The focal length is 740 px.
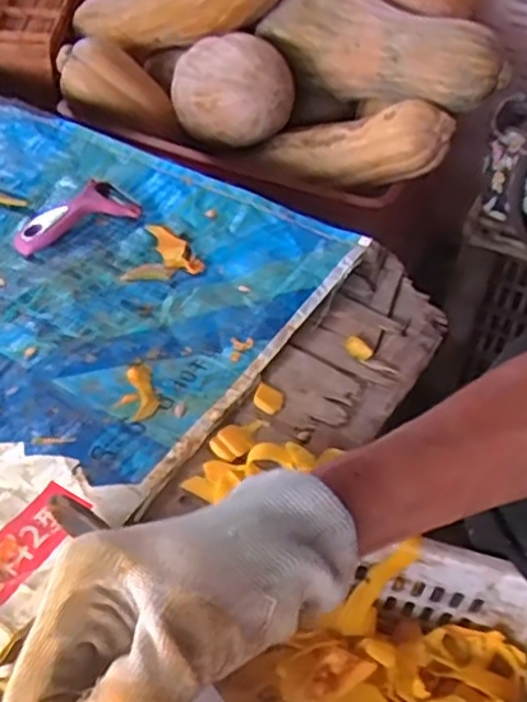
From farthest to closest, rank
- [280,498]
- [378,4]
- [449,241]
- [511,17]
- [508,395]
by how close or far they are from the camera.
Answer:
[449,241] → [511,17] → [378,4] → [508,395] → [280,498]

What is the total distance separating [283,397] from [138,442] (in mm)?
123

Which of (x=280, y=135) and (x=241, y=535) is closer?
(x=241, y=535)

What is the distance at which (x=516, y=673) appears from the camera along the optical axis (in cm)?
59.5

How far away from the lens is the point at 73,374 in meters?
0.598

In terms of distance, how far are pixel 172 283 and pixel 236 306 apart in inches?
2.60

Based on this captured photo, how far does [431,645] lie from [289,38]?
2.428 ft

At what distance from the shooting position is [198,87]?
91.2 cm

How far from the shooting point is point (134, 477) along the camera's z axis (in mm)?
528

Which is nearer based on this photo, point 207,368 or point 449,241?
point 207,368

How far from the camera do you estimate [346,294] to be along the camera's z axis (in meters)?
0.691

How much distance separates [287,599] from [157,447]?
0.321 m

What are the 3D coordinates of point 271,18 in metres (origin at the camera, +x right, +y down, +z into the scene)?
(0.009, -0.434, 1.008)

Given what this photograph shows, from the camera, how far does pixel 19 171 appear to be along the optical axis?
788mm

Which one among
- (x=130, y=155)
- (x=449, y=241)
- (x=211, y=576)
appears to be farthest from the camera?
(x=449, y=241)

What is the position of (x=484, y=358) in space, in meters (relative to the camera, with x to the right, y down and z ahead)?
(0.297, 0.011, 1.009)

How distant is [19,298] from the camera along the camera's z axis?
0.664 metres

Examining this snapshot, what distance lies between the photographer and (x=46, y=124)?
85.0 cm

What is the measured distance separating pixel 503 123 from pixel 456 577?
547 millimetres

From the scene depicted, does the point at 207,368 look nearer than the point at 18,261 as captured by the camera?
Yes

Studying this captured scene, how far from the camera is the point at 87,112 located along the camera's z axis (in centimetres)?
104.0

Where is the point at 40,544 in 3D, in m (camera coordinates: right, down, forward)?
(-0.150, 0.130, 0.489)

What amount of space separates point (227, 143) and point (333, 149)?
0.132 m
